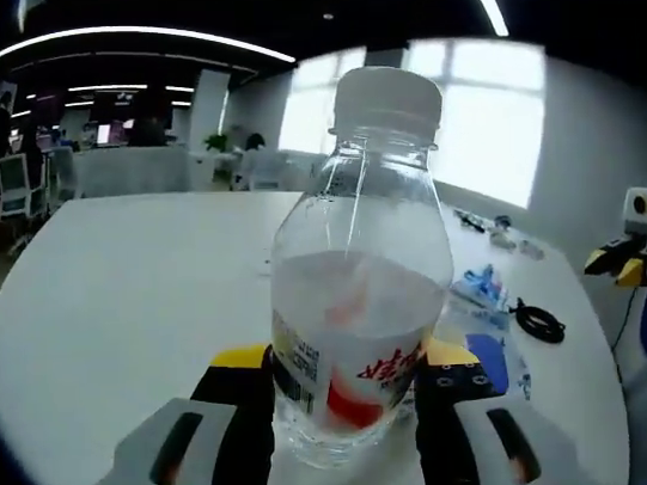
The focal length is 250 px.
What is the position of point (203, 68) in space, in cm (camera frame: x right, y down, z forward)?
(-258.5, -363.3, 399.7)

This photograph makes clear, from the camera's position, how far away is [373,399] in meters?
0.076

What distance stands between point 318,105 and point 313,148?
72.8 cm

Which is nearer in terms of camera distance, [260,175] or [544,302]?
[544,302]

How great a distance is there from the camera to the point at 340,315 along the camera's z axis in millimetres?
65

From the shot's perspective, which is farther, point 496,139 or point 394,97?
point 496,139

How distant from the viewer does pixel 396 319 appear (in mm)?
65

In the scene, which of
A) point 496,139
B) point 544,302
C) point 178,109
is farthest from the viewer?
point 178,109

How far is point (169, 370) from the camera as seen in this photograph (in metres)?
0.168

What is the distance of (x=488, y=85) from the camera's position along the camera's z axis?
179.9cm

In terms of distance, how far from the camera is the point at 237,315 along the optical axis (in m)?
0.265

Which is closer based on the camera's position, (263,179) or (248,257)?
(248,257)

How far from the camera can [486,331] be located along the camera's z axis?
27.8 cm

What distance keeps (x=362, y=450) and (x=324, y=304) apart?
0.151 m

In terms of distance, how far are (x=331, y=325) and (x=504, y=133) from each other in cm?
267.3

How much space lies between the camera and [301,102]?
12.815ft

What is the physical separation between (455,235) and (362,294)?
905 millimetres

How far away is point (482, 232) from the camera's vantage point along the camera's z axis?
40.68 inches

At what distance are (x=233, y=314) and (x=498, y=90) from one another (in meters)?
2.836

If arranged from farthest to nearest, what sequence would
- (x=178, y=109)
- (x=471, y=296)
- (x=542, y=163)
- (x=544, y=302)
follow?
(x=178, y=109) → (x=542, y=163) → (x=544, y=302) → (x=471, y=296)

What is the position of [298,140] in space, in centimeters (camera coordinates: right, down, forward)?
(-43.9, -173.5, 407.7)

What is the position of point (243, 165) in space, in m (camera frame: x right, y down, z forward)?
(-0.966, -0.916, 2.846)
